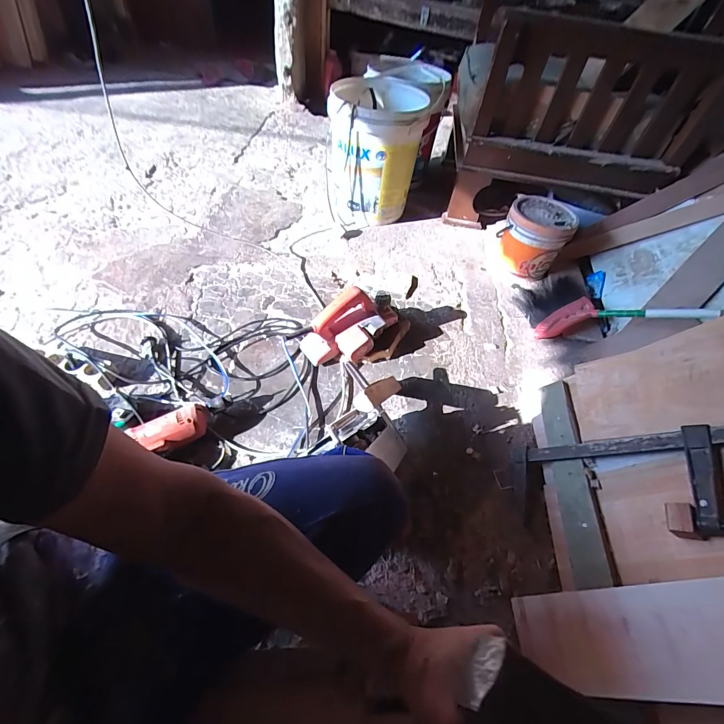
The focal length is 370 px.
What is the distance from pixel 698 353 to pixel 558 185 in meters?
0.833

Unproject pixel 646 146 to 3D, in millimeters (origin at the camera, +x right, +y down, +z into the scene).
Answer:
(897, -681, 1156)

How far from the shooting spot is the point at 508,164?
3.991 feet

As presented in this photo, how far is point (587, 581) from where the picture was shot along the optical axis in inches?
23.79

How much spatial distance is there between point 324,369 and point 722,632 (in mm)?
757

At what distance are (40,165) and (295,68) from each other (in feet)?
4.067

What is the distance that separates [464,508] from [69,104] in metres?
2.232

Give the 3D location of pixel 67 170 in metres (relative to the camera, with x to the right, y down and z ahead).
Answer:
(-1.088, -0.707, 1.353)

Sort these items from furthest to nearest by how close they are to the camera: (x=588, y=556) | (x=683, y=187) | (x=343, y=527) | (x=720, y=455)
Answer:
1. (x=683, y=187)
2. (x=588, y=556)
3. (x=720, y=455)
4. (x=343, y=527)

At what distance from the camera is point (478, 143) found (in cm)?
117.2

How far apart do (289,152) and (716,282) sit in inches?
64.02

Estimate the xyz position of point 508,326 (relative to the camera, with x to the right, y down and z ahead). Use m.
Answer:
(0.430, -0.105, 1.073)

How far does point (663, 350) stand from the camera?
0.688m

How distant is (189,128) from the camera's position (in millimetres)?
1579

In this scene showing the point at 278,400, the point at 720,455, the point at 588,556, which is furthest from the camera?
the point at 278,400

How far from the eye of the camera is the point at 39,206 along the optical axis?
1217 mm

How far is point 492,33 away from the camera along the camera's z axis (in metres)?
1.388

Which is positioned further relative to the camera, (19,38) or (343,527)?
(19,38)

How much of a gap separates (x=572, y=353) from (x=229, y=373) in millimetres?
892

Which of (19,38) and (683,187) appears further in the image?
(19,38)

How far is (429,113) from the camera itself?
3.719 ft

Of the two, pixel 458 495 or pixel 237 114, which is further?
pixel 237 114

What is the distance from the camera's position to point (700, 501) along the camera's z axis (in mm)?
533
